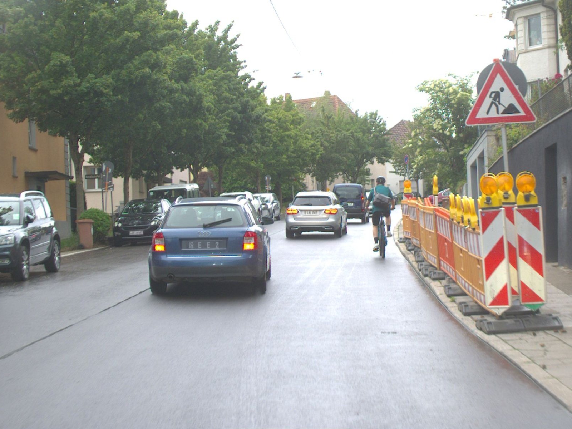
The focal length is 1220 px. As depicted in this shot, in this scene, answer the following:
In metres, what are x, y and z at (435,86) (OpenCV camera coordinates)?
(5.71, -4.83, 46.66)

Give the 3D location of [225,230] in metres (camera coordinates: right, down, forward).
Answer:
(-0.84, 0.22, 17.02)

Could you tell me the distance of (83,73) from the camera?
37.3 meters

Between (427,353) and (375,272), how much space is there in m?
10.5

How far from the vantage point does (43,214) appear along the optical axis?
23.5m

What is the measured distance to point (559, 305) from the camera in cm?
1538

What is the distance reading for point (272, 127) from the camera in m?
68.9

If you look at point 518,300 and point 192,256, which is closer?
point 518,300

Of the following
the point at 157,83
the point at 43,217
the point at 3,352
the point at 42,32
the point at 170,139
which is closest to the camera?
the point at 3,352

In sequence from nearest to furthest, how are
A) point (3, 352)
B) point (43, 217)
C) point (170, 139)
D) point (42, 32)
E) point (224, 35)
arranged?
point (3, 352), point (43, 217), point (42, 32), point (170, 139), point (224, 35)

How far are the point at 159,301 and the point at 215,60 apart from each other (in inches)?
1489

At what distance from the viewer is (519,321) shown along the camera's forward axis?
12894mm

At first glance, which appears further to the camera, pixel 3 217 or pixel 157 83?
pixel 157 83

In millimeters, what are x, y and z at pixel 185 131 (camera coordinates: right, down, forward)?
(-4126, -3404, 50466)

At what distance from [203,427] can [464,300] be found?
902 cm

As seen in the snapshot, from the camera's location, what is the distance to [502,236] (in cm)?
1288

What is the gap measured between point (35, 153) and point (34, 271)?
2372cm

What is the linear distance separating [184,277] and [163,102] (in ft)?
80.0

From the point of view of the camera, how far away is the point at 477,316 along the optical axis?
14.6 m

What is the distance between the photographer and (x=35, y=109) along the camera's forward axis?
37969 millimetres

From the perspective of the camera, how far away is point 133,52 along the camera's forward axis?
38.6 m

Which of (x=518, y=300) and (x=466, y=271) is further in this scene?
(x=466, y=271)

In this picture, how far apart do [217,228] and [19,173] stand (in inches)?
1096
